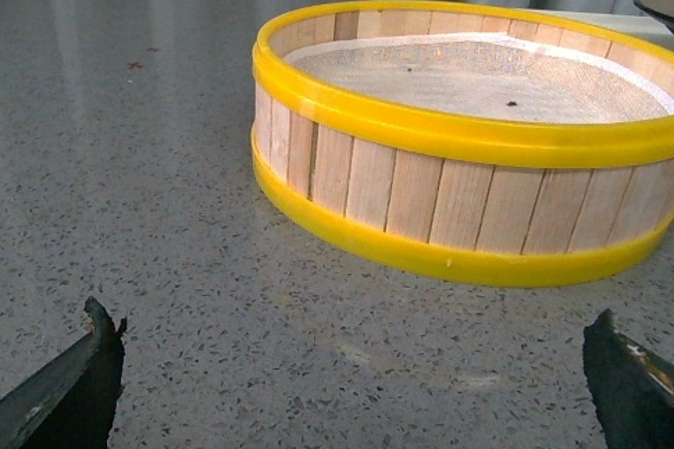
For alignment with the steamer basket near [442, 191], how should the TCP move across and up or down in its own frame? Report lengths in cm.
Move 4.4 cm to the right and 2.1 cm down.

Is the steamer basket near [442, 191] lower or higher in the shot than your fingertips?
The steamer basket near [442, 191] is higher in the shot.

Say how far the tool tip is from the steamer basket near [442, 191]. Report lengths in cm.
Distance is 11.6 cm.

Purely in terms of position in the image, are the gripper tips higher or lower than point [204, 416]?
In the image, the gripper tips appear higher than point [204, 416].

